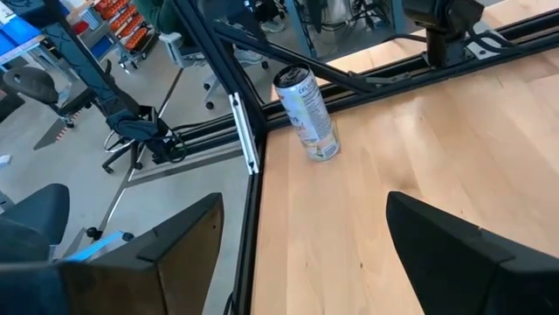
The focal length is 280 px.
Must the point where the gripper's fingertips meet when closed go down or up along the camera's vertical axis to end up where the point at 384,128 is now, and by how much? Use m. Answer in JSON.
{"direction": "up", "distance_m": 0.065}

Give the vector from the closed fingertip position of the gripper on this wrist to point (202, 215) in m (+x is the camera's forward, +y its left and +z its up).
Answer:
(-0.027, 0.033, 0.001)

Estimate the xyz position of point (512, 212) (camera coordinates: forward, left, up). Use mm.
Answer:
(309, -256, -61)

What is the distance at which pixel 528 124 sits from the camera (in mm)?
369

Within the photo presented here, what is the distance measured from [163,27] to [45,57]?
1.953 m

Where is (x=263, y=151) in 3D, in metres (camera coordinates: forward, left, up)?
(0.553, 0.031, 0.009)

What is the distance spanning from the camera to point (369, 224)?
36.6 centimetres

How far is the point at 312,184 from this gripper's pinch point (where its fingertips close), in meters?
0.343

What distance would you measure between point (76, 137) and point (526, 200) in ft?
13.537

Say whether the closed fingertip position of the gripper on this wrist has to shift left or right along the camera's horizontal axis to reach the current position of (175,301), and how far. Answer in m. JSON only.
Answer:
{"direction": "left", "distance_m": 0.035}

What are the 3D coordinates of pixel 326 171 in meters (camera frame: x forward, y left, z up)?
(0.455, -0.075, -0.023)

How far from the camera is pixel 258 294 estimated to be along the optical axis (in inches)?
14.30

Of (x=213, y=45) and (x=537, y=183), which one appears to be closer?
(x=537, y=183)

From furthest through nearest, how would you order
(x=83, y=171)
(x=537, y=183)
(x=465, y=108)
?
(x=83, y=171) → (x=465, y=108) → (x=537, y=183)

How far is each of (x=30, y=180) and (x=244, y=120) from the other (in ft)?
12.258

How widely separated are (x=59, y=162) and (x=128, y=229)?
1952 millimetres

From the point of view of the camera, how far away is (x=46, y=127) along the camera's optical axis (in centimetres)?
416.3

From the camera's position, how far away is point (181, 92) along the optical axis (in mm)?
2982

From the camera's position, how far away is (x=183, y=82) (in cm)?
314.4

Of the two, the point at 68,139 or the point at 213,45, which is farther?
the point at 68,139

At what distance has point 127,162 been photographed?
246.6cm

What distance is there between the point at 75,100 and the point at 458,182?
248.8 cm

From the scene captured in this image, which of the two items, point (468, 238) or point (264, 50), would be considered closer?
point (468, 238)

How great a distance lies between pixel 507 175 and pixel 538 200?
4.1 cm

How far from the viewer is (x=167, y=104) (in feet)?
9.560

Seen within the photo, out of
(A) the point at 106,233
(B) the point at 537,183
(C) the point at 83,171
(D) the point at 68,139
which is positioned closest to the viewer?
(B) the point at 537,183

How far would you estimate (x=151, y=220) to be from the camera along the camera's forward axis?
71.53 inches
